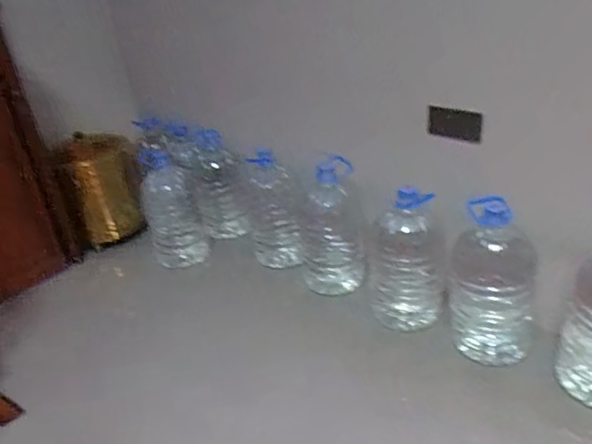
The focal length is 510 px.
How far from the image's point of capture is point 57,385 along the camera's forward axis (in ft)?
5.51

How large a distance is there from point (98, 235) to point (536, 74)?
1947mm

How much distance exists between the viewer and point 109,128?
242.3 cm

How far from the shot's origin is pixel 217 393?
79.60 inches

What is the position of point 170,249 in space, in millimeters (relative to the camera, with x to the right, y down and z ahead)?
(-553, 121, 2244)

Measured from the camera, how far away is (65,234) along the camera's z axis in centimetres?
226.4

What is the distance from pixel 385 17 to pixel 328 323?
1.13 m

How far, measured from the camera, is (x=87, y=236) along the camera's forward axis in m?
2.34

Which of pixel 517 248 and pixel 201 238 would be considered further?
pixel 201 238

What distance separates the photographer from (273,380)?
198.1 centimetres

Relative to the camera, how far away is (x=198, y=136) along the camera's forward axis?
7.297 feet

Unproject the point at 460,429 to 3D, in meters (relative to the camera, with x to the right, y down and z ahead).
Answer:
(0.501, 0.629, 1.550)

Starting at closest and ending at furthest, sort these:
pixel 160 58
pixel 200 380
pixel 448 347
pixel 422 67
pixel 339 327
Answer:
pixel 160 58
pixel 422 67
pixel 448 347
pixel 339 327
pixel 200 380

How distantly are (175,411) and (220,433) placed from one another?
0.26 metres

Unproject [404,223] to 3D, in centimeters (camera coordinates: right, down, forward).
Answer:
(33.7, 0.6, 158.1)

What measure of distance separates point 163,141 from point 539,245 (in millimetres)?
1668

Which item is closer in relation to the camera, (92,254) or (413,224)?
(413,224)

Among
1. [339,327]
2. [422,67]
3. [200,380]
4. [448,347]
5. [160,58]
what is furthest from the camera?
[200,380]

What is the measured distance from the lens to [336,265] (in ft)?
6.13

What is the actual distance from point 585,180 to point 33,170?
1910mm

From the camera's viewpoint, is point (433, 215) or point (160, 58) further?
point (433, 215)

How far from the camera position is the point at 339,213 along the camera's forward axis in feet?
5.81

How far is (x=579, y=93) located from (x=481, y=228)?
447mm
